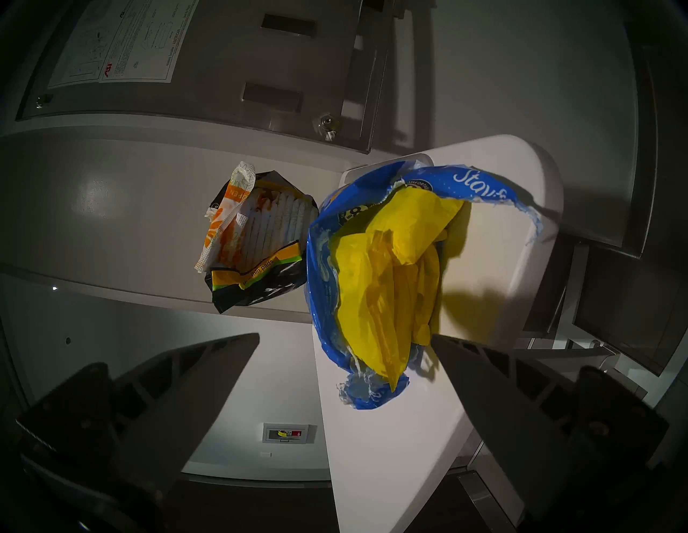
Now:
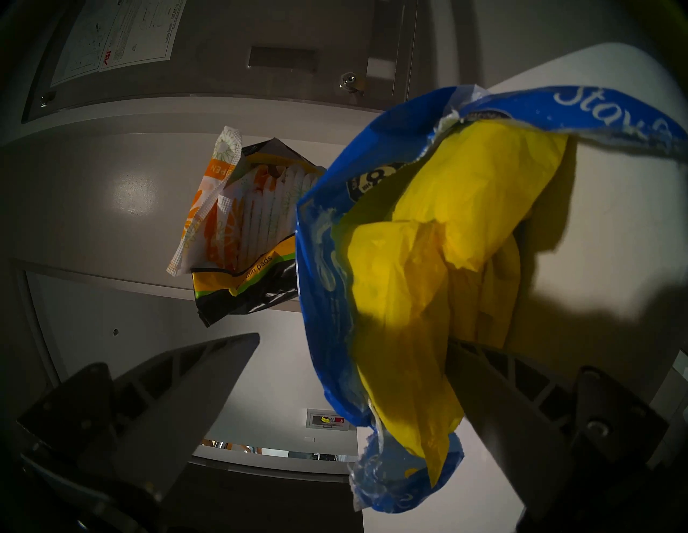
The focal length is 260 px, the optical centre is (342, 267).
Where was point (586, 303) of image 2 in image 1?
[473, 284]
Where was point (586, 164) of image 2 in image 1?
[476, 208]
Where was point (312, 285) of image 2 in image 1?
[316, 277]
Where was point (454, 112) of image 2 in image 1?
[402, 179]
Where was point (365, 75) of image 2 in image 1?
[339, 117]
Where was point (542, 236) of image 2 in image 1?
[451, 249]
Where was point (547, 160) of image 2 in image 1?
[451, 208]
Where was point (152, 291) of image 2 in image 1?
[118, 297]
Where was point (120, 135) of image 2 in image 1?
[97, 140]
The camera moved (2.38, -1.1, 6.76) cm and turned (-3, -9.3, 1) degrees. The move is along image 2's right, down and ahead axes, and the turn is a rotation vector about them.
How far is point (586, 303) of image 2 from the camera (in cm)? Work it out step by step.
In image 1: (473, 284)
Lens distortion: too large to triangulate
Depth ≈ 7.5 cm
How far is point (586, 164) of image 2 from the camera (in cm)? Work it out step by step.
In image 1: (476, 208)
Lens distortion: too large to triangulate
Depth ≈ 7.7 cm
